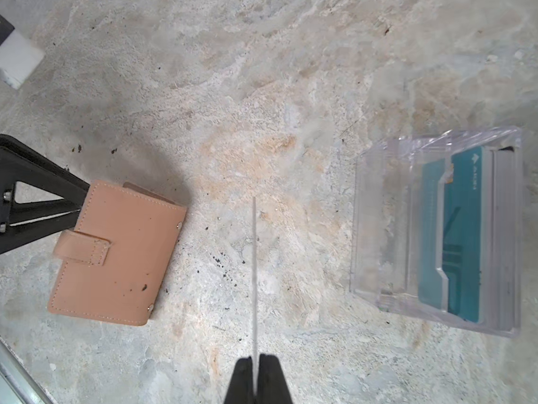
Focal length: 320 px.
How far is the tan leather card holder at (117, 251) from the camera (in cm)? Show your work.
Physical size ~ 9.1 cm
Edges: (59, 236), (165, 274)
Size in pixels = sqrt((165 - 59)**2 + (274 - 236)**2) = 113 px
Distance from the camera = focal length * physical size / size in pixels = 320 * 9.1 / 113 = 25.8 cm
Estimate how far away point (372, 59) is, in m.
0.27
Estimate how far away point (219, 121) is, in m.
0.30
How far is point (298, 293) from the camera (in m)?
0.26
